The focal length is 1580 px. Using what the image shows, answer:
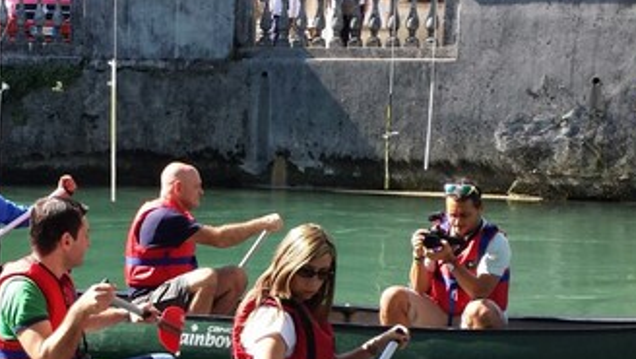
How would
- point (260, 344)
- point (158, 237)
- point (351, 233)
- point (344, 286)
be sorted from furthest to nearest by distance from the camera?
1. point (351, 233)
2. point (344, 286)
3. point (158, 237)
4. point (260, 344)

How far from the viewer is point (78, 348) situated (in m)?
6.45

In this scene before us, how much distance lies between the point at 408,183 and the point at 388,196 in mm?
339

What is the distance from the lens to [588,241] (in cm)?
1608

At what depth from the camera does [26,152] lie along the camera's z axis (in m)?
19.8

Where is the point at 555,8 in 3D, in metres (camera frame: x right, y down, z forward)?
(2.70, -1.94, 18.55)

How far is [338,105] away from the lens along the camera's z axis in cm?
1942

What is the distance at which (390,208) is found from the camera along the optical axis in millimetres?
18295

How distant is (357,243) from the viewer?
15604mm

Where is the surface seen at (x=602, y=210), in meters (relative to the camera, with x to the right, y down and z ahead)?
(3.23, 0.36, 18.44)

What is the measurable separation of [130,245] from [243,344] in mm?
3619

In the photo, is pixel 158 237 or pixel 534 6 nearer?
pixel 158 237

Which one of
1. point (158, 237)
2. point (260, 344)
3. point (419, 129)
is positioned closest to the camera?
point (260, 344)

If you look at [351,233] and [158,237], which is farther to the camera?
[351,233]

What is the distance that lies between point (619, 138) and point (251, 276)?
647cm

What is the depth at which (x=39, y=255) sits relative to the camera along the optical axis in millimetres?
6375

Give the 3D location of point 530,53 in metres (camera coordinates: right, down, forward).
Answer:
(2.43, -1.45, 18.65)

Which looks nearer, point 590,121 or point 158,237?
point 158,237

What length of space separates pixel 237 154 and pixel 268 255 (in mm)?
5339

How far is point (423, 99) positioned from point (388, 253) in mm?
4421

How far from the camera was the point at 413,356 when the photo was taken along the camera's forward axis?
929 cm

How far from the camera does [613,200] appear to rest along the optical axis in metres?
19.0

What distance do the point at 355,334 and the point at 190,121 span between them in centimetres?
1107
